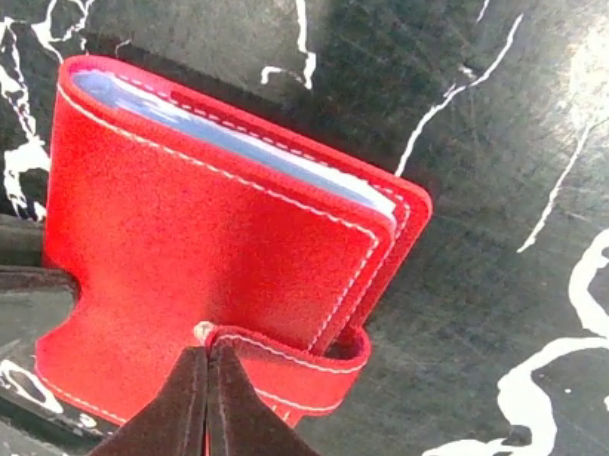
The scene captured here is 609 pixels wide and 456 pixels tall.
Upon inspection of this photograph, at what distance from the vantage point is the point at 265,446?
0.09 metres

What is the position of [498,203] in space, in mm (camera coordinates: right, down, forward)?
(38, -5, 134)

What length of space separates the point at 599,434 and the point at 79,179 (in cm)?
13.9

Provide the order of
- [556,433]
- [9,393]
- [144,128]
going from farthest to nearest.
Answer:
1. [9,393]
2. [556,433]
3. [144,128]

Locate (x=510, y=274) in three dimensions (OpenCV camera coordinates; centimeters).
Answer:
(4.3, 1.0, 14.3)

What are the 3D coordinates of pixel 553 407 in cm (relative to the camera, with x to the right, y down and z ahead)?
(6.0, 4.4, 16.3)

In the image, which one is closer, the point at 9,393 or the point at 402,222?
the point at 402,222

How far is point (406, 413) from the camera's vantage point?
0.18 m

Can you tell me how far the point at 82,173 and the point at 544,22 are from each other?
90 mm

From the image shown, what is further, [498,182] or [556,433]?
[556,433]

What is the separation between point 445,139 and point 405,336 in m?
0.05

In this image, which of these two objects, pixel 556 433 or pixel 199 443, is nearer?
pixel 199 443

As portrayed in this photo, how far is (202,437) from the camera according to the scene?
0.09 meters

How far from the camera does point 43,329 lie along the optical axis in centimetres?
15.1

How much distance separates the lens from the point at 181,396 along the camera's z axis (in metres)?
0.10

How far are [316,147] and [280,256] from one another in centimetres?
2.3

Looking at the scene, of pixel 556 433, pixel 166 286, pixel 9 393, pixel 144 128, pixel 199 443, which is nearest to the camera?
pixel 199 443

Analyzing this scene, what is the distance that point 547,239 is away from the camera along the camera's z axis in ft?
0.45

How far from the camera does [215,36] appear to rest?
0.12m

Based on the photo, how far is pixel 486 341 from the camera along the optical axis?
0.510ft

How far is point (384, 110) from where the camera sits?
12.7 centimetres

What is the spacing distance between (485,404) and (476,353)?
1.9cm

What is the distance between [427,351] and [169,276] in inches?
2.61
